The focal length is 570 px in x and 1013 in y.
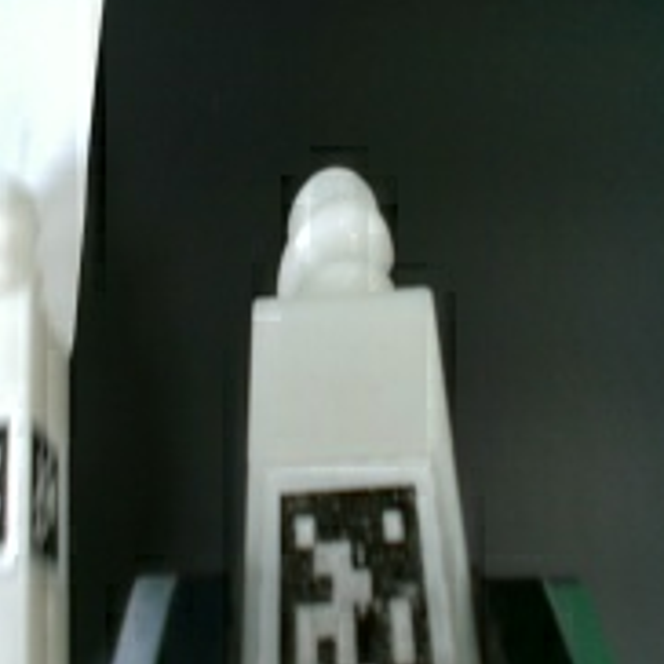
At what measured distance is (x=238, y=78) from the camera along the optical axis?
212 millimetres

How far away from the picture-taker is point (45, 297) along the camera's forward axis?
18.7 centimetres

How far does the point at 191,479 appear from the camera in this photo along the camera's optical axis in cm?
17.8

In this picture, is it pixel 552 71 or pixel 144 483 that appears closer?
pixel 144 483

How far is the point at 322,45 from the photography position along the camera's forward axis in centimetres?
21.8

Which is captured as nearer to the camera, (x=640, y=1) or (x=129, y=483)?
(x=129, y=483)

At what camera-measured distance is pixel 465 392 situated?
190 mm

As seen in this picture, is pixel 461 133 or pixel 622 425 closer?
pixel 622 425

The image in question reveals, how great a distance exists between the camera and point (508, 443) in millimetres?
188

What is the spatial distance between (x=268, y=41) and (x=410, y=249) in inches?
2.79

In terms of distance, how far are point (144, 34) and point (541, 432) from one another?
16.2cm

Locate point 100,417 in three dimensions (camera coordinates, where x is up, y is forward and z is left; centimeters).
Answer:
(-1.5, 18.0, 7.3)

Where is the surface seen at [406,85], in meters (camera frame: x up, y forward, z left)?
(0.052, 0.217, -0.028)

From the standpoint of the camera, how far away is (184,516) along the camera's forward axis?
0.175 m

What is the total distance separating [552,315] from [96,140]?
0.162m

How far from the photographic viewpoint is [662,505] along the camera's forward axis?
0.611 feet

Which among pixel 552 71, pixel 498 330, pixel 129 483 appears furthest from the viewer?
pixel 552 71

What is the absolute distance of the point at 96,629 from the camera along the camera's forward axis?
0.547 ft

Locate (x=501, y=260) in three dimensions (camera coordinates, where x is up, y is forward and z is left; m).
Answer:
(0.014, 0.202, -0.059)

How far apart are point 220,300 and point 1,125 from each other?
0.285 feet

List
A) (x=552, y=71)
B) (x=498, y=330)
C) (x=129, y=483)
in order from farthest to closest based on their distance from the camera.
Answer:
(x=552, y=71) > (x=498, y=330) > (x=129, y=483)

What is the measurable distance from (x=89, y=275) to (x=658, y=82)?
21.3 cm

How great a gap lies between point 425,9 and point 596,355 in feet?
0.316
